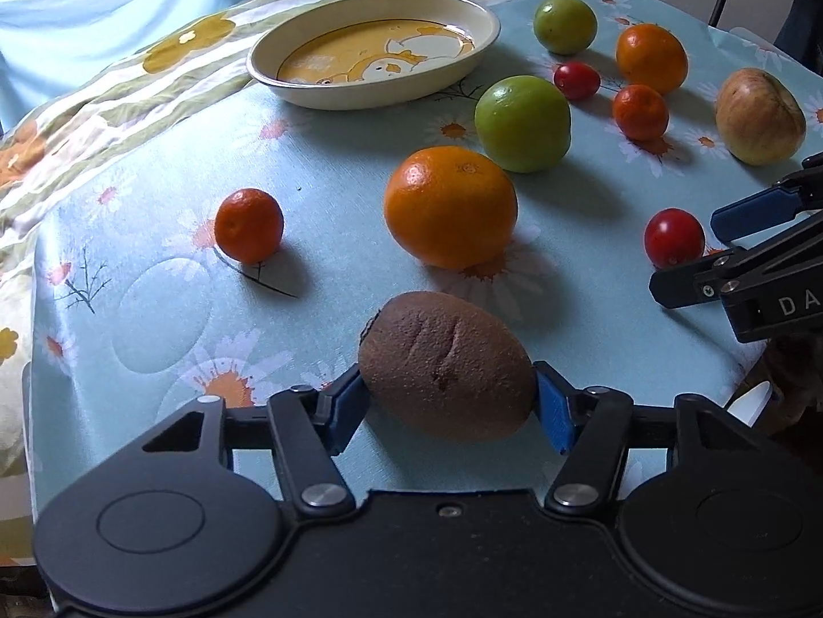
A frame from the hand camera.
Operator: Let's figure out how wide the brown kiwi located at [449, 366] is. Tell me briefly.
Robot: Roughly 61 millimeters.
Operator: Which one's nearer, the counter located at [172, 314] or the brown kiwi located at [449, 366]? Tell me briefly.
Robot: The brown kiwi, it seems.
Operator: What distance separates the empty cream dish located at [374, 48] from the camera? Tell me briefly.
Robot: Estimated at 322 millimeters.
